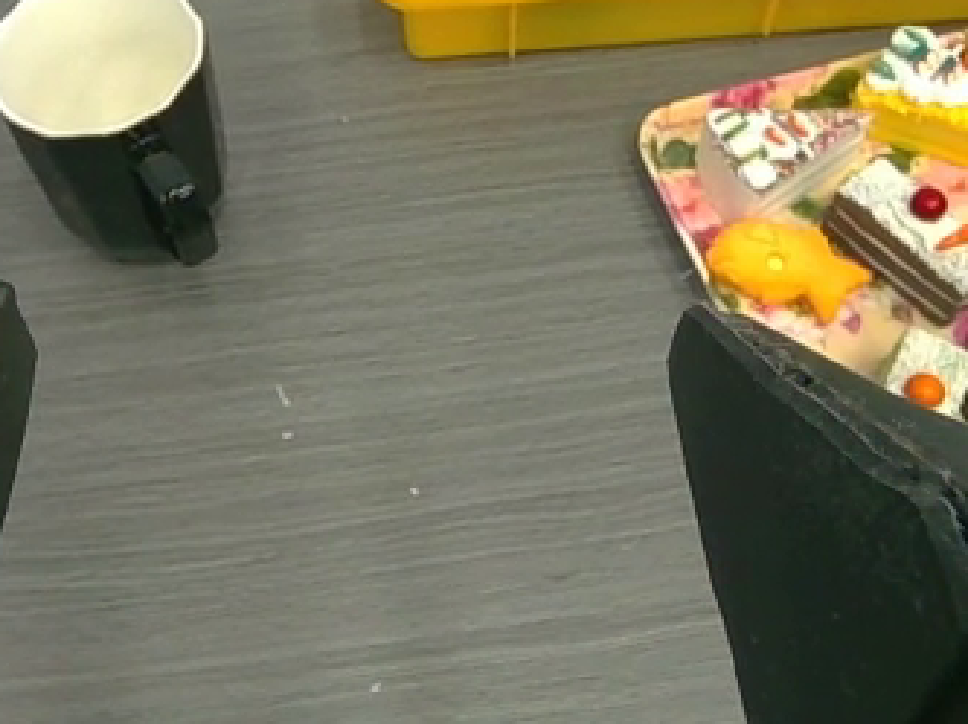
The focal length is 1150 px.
> The arm nudges the black cup located at (94, 65) directly toward the orange fish-shaped pastry located at (783, 263). In which image direction does the black cup located at (94, 65) move, left or right?
Right.
> Which item needs a wide doorway for the arm to carry it through, the orange fish-shaped pastry located at (783, 263) or the black cup located at (94, 65)?
The black cup.
> To make the black cup located at (94, 65) bump the orange fish-shaped pastry located at (783, 263) by a sideways shove, should the shove go leftward or rightward, as the camera sees it?
Rightward.
> If your backpack had only a little room left, which would be harder to squeeze in: the black cup located at (94, 65) or the orange fish-shaped pastry located at (783, 263)?
The black cup.
